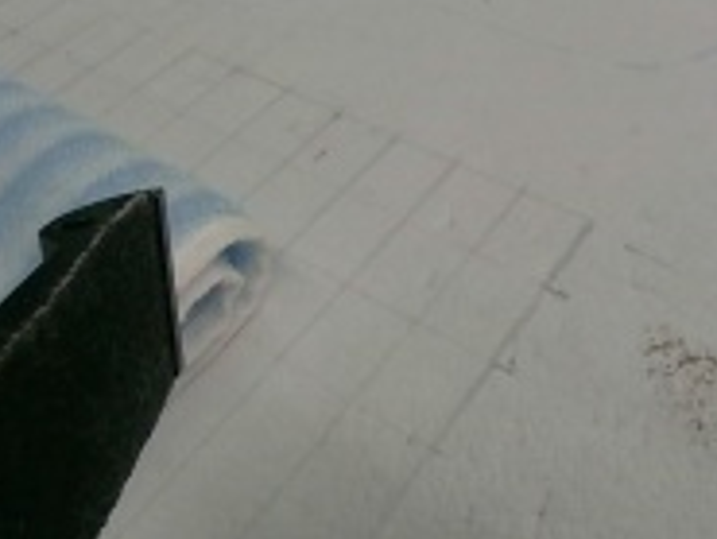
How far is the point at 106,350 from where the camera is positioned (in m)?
0.087

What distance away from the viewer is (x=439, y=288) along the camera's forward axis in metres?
0.195

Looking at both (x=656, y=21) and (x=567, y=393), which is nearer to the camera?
(x=567, y=393)

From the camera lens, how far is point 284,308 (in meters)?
0.195

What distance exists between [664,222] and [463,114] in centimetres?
6.4

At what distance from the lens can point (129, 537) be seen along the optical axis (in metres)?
0.164

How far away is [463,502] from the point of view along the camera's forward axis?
0.162m

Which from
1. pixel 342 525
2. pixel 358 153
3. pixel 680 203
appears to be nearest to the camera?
pixel 342 525

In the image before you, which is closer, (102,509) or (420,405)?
(102,509)

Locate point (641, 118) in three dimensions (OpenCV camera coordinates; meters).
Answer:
(0.078, -0.042, 0.225)

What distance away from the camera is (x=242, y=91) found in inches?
9.74

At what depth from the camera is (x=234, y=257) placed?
0.663 feet

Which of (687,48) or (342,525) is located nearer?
(342,525)

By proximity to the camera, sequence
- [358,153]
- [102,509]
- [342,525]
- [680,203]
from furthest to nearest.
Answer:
[358,153] > [680,203] > [342,525] > [102,509]

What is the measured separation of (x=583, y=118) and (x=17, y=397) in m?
0.187

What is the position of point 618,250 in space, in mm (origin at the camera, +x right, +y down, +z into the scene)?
(62, -5, 197)

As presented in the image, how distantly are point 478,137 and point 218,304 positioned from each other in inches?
3.27

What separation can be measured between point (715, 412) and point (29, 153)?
161mm

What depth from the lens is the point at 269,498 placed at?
0.166 metres

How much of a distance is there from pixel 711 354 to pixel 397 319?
68mm

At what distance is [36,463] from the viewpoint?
0.074 meters

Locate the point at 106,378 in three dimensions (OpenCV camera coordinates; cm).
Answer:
(-2.5, 1.1, 8.7)

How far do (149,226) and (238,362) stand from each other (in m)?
0.091
